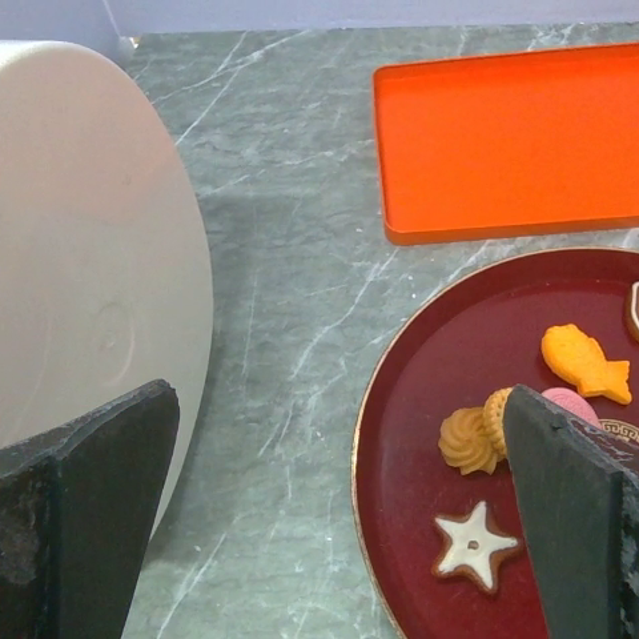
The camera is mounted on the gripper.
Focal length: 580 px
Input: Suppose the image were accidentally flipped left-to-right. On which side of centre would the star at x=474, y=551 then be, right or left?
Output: Left.
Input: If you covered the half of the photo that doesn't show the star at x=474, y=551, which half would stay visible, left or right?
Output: Right.
